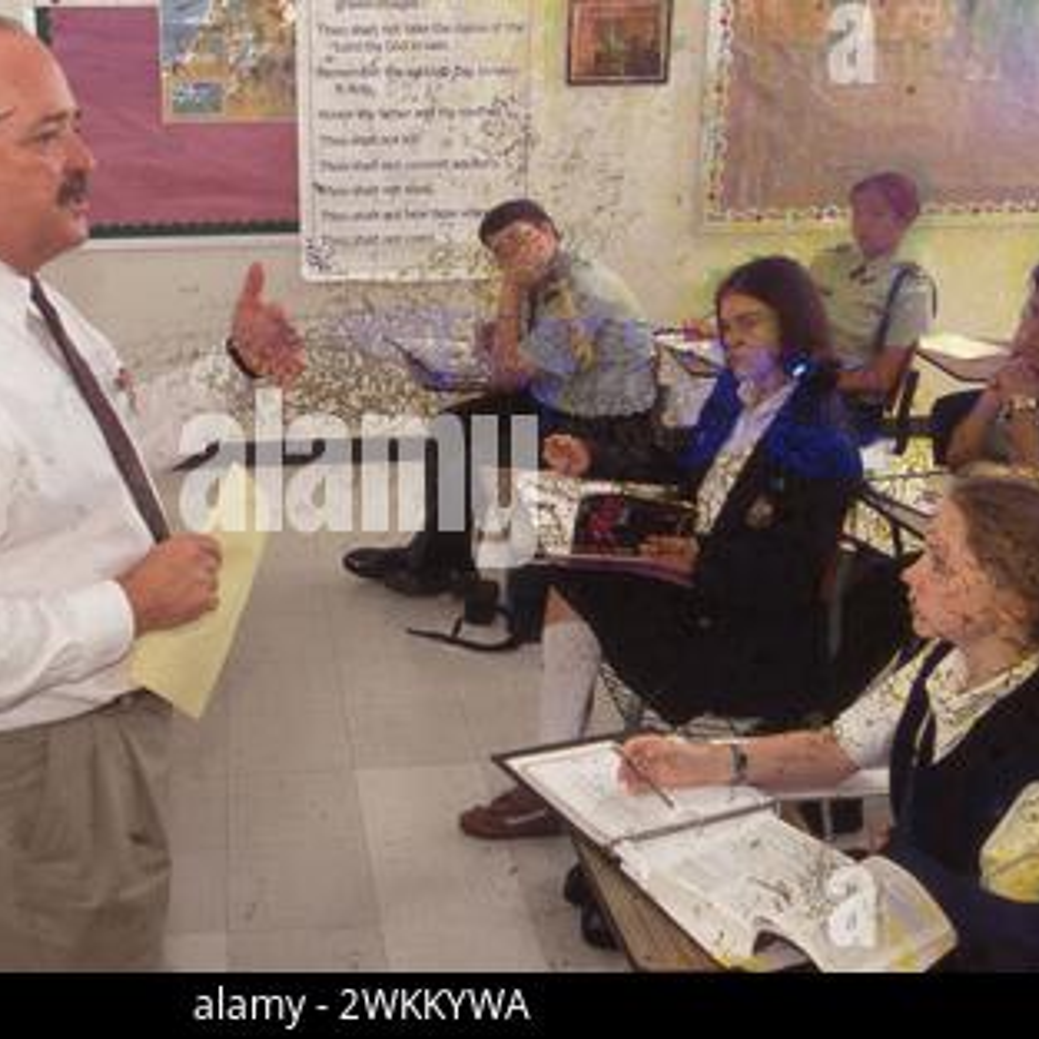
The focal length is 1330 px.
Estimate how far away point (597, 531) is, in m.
2.21
